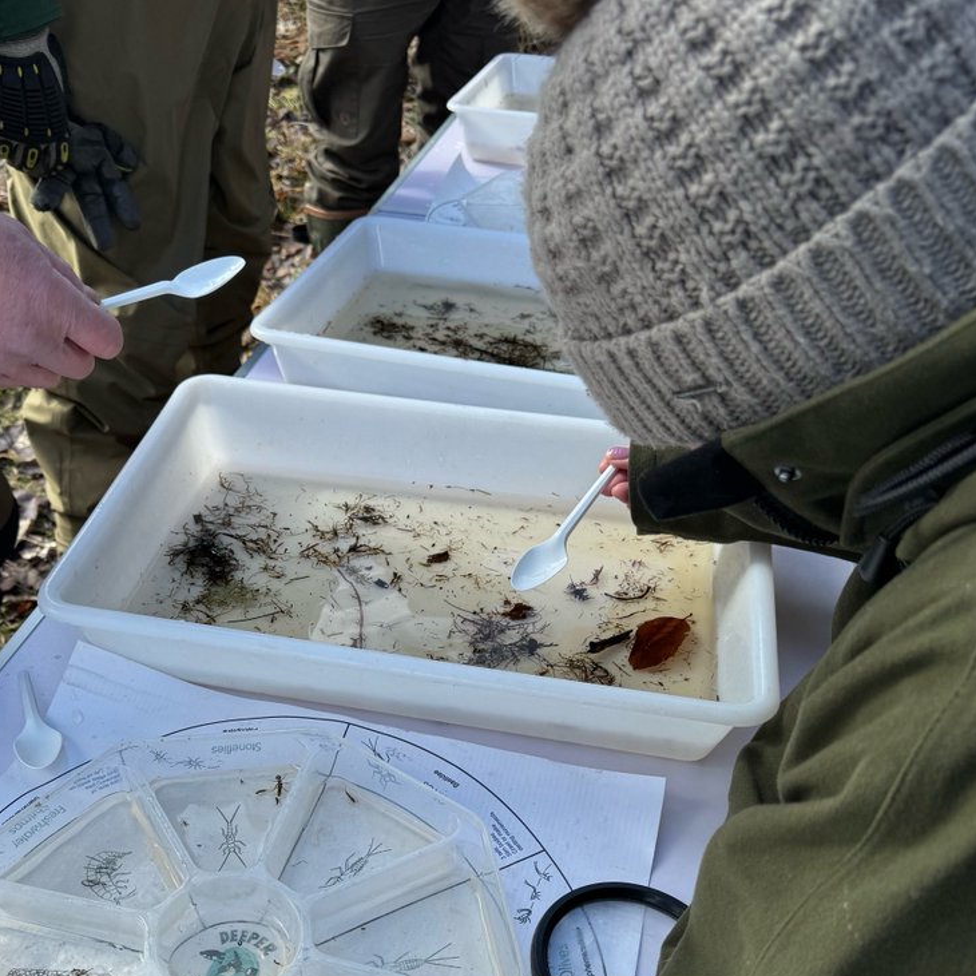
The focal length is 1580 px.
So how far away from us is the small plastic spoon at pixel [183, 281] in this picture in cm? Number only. 105.4
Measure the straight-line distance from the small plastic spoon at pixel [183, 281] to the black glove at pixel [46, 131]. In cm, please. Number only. 33.9
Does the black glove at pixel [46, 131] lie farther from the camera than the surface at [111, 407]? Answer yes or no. No.
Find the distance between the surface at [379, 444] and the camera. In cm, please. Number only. 110.4
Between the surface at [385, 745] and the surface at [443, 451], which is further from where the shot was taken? surface at [443, 451]
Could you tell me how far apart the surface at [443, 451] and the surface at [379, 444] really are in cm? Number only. 4.6
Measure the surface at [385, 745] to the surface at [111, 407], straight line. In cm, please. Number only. 75.1
